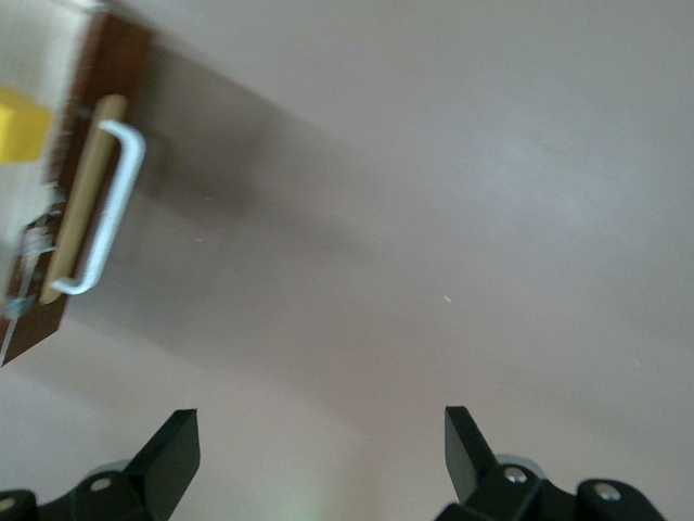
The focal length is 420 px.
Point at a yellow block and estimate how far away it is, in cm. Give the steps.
Location: (25, 119)
Endpoints: (25, 97), (25, 161)
Size in pixels = 161 - 97 = 64 px
True size ≈ 5.5 cm
Depth = focal length × true size / size in pixels = 420 × 5.5 / 64 = 36.1 cm
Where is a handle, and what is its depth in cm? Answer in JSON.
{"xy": [131, 140], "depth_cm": 35.3}
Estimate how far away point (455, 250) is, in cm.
49.3
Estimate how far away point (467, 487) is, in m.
0.122
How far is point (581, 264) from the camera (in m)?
0.483
